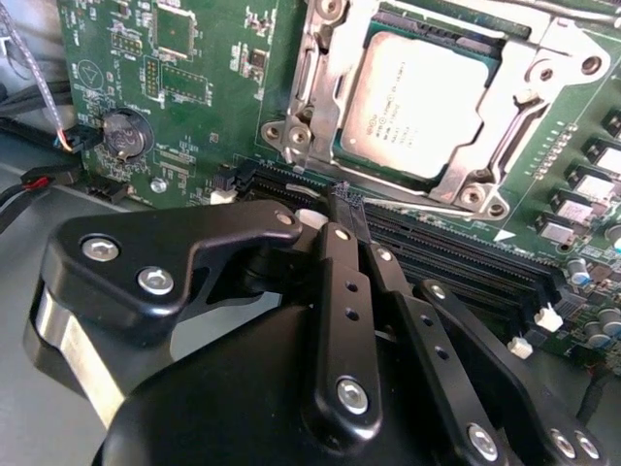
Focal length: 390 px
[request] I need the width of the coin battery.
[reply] around 23mm
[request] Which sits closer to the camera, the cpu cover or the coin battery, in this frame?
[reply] the cpu cover
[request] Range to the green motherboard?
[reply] around 156mm
